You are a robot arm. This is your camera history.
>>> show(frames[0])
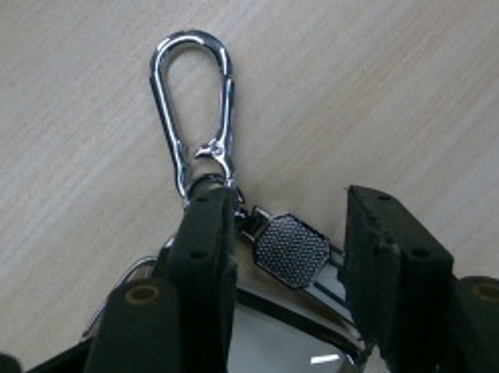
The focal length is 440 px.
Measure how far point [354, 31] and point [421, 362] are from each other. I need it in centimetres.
roughly 8.6 centimetres

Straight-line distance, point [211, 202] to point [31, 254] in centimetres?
Straight line: 6.1 centimetres.

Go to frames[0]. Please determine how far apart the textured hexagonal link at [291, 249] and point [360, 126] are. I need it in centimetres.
I'd say 3.9 centimetres.

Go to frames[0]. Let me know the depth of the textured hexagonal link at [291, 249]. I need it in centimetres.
Approximately 11.9 centimetres.

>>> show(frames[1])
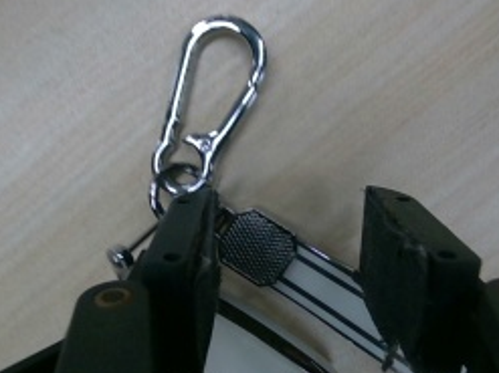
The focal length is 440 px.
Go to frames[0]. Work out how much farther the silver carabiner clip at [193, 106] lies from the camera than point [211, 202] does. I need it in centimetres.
Close to 2.9 centimetres.

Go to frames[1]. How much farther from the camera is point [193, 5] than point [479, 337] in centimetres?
About 4.5 centimetres further away.

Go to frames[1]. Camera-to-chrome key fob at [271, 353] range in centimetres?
I'd say 12.2 centimetres.

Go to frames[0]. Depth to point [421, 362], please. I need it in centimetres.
It's roughly 7.3 centimetres from the lens.

